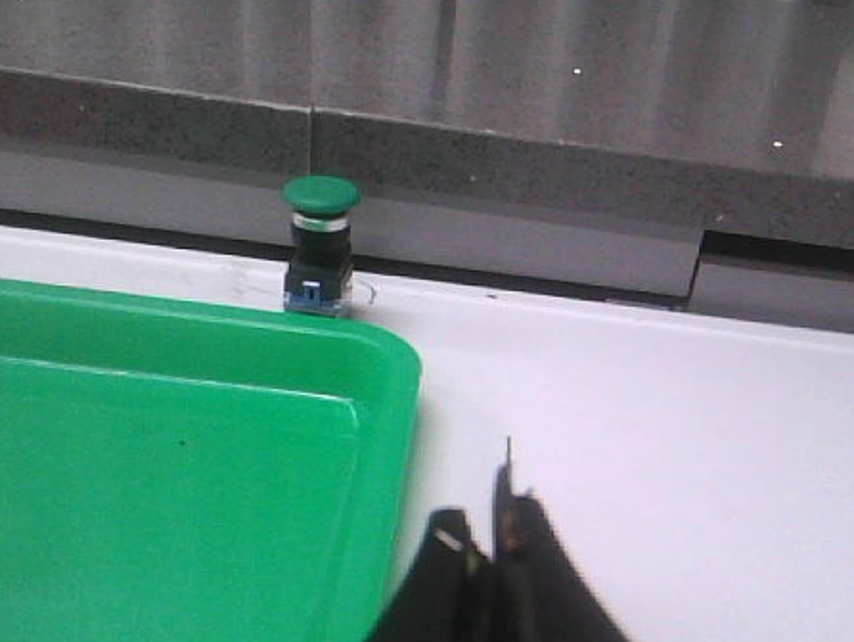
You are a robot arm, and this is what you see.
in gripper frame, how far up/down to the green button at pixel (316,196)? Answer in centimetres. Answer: 3.4 cm down.
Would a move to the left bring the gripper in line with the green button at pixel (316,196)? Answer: Yes.
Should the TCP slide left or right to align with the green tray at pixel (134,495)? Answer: Left.
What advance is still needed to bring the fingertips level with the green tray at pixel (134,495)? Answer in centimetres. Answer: 21.6 cm.
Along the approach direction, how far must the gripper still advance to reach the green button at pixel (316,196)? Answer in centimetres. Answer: 35.2 cm.
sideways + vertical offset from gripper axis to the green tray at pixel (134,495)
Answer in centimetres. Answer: 13.3 cm left / 11.9 cm down.
